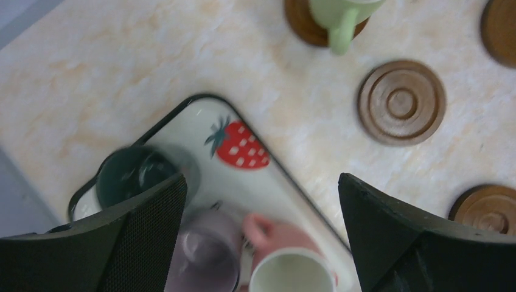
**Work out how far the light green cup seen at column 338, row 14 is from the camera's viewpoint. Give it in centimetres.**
Roughly 25.5 centimetres.

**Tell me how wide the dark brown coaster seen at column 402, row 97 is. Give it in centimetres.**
Roughly 11.0 centimetres.

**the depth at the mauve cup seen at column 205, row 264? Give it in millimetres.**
Roughly 340 millimetres.

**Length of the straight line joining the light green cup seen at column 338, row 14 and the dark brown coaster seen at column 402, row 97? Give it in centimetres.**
Roughly 14.5 centimetres.

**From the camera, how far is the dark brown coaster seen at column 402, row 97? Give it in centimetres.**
Roughly 33.2 centimetres.

